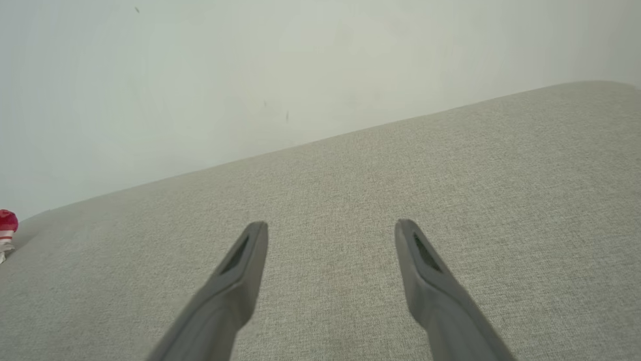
What's the camera-distance offset of the spot at pixel (612, 35) beyond the spot at pixel (207, 263)?
Answer:
It's 27.2 cm farther away.
How far away from the viewer does the spot at pixel (191, 280) sit?
Answer:
I'd estimate 26.4 cm.
What's the range from the camera to the spot at pixel (617, 17)?
Answer:
It's about 53.7 cm away.
The spot at pixel (615, 243) or the spot at pixel (276, 171), farther from camera?
Answer:
That would be the spot at pixel (276, 171).
